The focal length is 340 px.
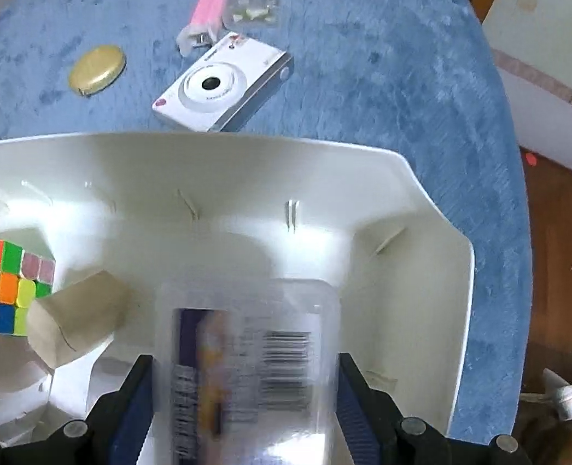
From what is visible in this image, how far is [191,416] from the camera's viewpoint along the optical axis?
0.090m

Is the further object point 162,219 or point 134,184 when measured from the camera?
point 162,219

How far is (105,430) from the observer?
0.208 ft

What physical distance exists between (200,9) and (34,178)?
0.182m

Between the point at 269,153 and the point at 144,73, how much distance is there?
0.180m

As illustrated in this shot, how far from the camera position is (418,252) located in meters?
0.143

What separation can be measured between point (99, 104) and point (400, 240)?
0.773 ft

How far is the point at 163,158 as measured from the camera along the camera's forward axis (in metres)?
0.134

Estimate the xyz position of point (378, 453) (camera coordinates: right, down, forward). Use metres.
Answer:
(0.024, 0.051, 0.066)

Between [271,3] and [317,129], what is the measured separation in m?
0.148

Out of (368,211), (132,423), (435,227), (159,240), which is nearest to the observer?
(132,423)

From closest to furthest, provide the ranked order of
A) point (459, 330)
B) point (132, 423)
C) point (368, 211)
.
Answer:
1. point (132, 423)
2. point (459, 330)
3. point (368, 211)

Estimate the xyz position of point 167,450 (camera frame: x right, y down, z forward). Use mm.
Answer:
(-38, 71, 89)

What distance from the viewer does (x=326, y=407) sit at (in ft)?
0.317

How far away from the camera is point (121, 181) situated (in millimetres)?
162

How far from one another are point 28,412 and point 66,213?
0.138 meters

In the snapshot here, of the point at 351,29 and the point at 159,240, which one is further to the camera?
the point at 351,29

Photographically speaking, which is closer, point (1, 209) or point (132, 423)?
point (132, 423)

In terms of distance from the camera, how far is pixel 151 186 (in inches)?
6.51

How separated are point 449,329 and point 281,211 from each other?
4.06 inches

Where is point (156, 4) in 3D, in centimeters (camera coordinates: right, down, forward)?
(-11.7, -23.1, 26.0)

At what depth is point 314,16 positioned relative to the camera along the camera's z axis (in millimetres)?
245

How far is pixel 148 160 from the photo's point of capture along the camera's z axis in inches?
5.38
